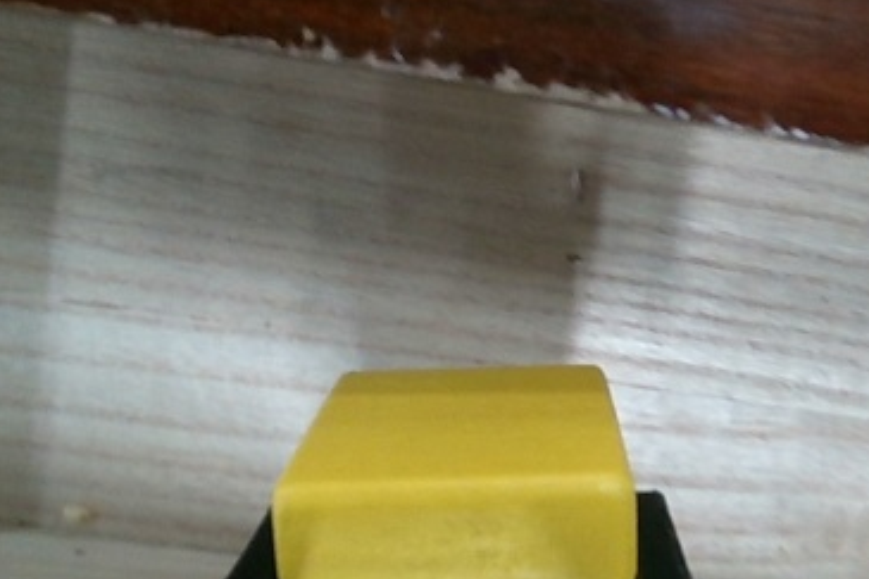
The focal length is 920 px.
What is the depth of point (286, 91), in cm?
21.8
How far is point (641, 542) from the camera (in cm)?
13.7
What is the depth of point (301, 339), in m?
0.223
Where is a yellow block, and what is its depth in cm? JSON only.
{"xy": [453, 506], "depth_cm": 12.6}
